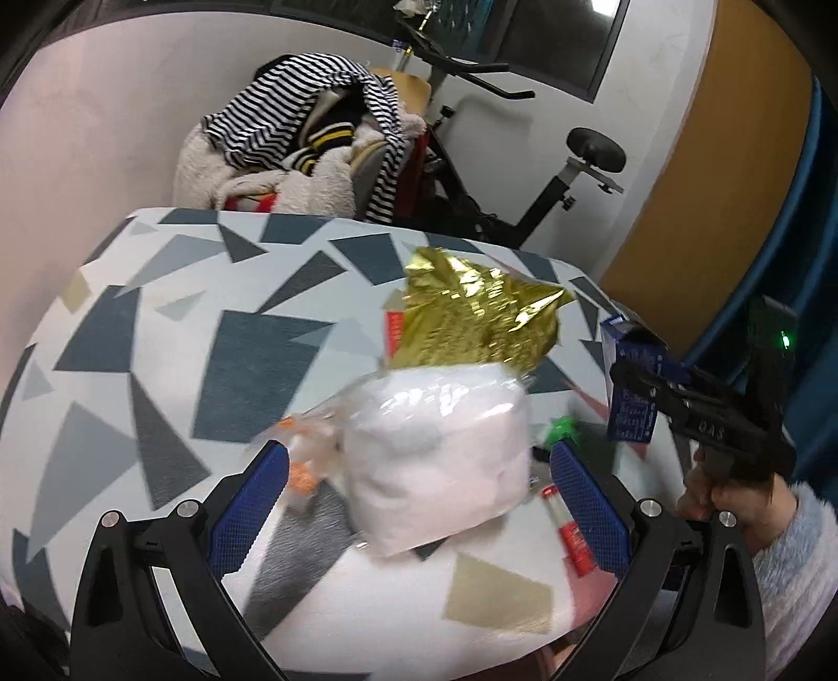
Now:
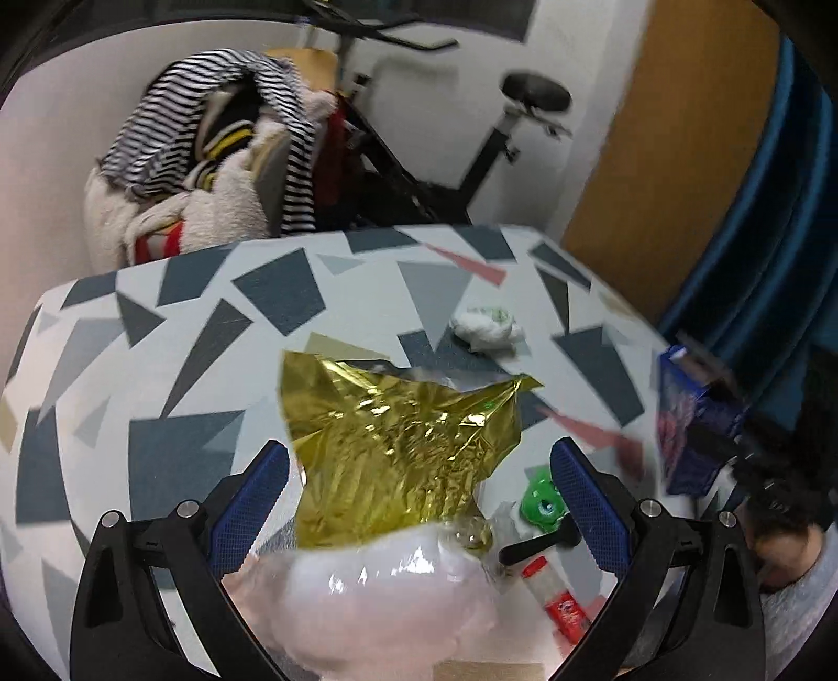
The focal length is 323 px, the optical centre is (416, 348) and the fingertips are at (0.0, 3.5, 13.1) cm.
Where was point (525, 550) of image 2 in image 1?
[547, 466]
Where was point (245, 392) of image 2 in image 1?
[334, 313]
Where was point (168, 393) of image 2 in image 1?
[265, 299]
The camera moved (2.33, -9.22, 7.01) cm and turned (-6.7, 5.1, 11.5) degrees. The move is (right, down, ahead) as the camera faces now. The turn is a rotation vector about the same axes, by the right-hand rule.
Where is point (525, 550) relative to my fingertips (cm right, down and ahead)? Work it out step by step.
Same point in image 1: (547, 466)
Lens distortion: too large to triangulate
Depth by eye ~ 16.8 cm
Right of the camera ~ 6.9 cm
Down from the camera ~ 12.9 cm
Offset = (right, down, depth) - fingertips = (6.9, 12.9, 16.8) - (0.0, 3.5, 13.1) = (6.9, 9.4, 3.7) cm
Between the fingers? no
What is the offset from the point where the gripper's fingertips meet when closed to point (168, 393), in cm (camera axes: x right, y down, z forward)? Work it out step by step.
Same point in image 1: (265, 299)
Lens distortion: too large to triangulate
Depth by eye ~ 22.4 cm
Right of the camera ~ -22.2 cm
Down from the camera ~ 4.1 cm
Offset = (right, down, depth) - fingertips = (-22.2, 4.1, 22.4) - (0.0, 3.5, 13.1) = (-22.2, 0.6, 9.3) cm
Between the fingers? no
